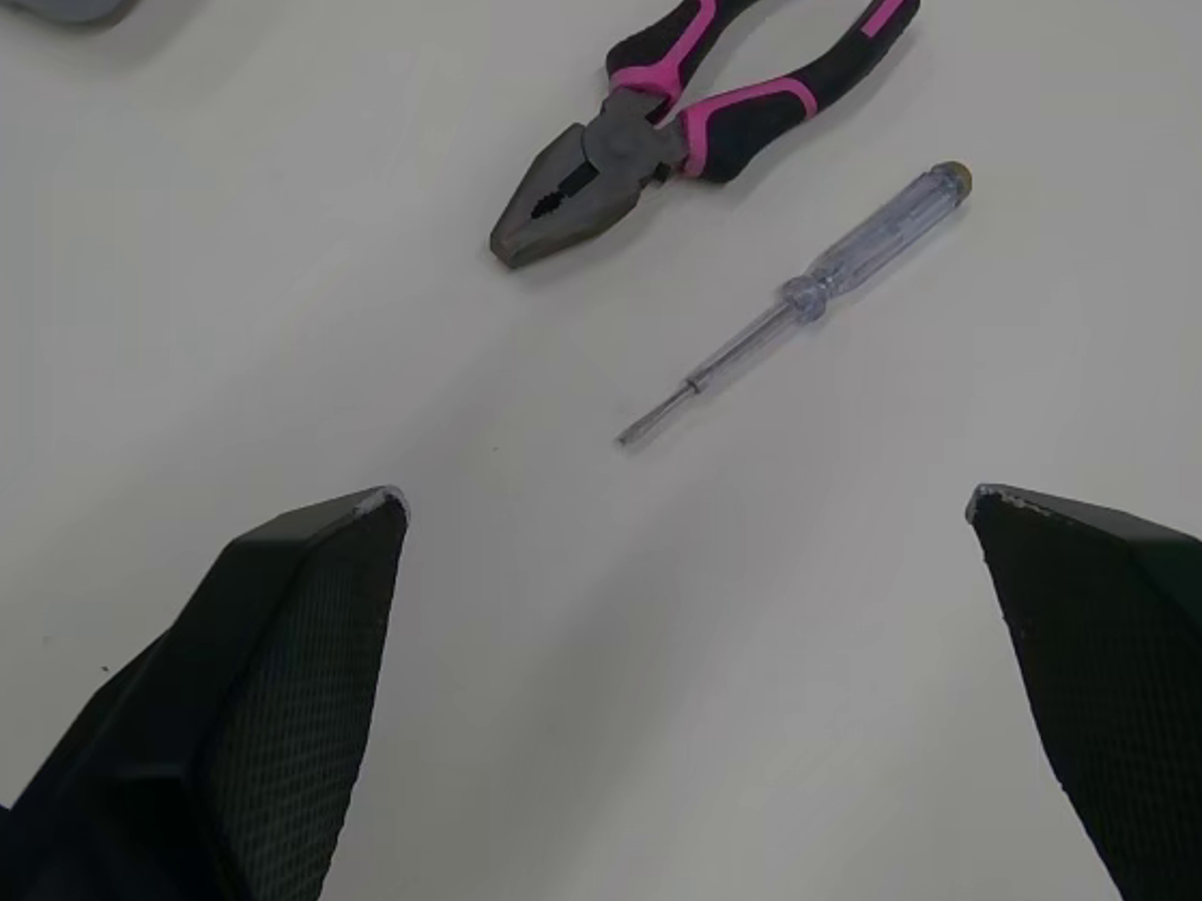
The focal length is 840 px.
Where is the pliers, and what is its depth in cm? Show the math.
Pixel: (588, 181)
Opposite edges: (639, 35), (742, 168)
Span in pixels = √((742 - 639)² + (168 - 35)²) = 168 px
Physical span ≈ 4.6 cm
Distance from the camera = focal length × physical span / span in pixels = 840 × 4.6 / 168 = 23.0 cm
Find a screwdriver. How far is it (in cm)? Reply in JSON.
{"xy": [932, 198], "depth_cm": 23.7}
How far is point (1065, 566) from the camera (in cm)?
8.2
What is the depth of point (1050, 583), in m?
0.09
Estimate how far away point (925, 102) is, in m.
0.26
